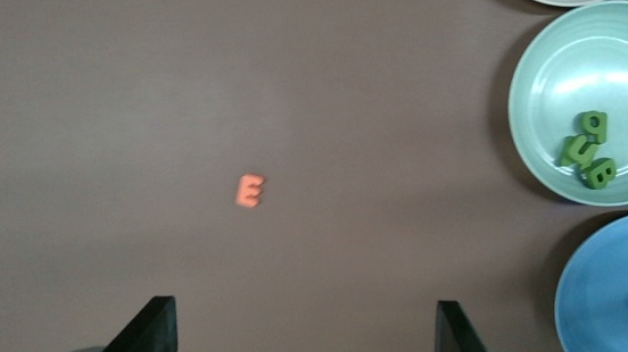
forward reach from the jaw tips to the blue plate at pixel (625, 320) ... 283 millimeters
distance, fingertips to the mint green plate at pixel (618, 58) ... 433 millimeters
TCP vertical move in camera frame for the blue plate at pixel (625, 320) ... down
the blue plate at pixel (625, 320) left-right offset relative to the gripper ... 314 millimeters right
